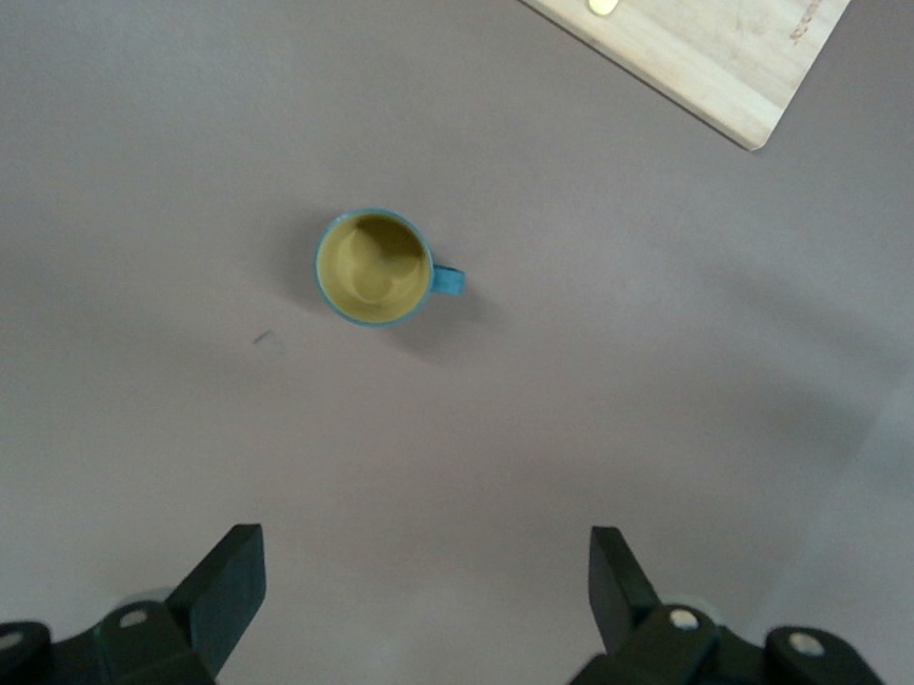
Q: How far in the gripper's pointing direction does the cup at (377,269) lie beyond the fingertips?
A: roughly 30.0 cm
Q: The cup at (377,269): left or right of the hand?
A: left
